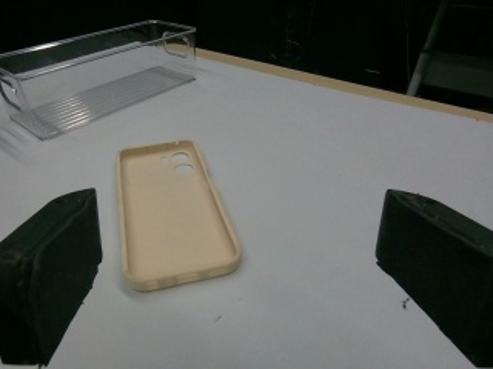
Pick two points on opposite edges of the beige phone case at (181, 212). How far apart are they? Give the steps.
Physical size ≈ 8.0 cm
Endpoints: (121, 222), (222, 206)
Size in pixels = √((222 - 121)² + (222 - 206)²) = 102 px
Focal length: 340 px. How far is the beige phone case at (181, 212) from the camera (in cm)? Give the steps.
Distance from the camera = focal length · physical size / size in pixels = 340 · 8.0 / 102 = 26.7 cm
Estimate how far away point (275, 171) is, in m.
0.314
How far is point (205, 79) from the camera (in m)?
0.514
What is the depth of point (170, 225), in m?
0.260
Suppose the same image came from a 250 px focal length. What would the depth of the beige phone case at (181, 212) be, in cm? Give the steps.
Distance from the camera = focal length · physical size / size in pixels = 250 · 8.0 / 102 = 19.6 cm
